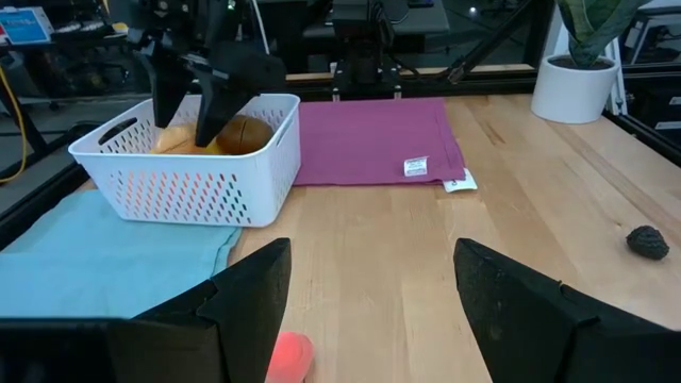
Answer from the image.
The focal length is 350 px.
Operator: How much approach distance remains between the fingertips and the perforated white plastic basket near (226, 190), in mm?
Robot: Roughly 188 mm.
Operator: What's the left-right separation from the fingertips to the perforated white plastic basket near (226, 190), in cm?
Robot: Left 11.4 cm.
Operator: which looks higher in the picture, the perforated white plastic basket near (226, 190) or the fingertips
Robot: The perforated white plastic basket near (226, 190).
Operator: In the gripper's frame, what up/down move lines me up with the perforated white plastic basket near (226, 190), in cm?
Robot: Down 4.4 cm.
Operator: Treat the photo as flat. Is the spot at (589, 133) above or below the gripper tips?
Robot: Above.
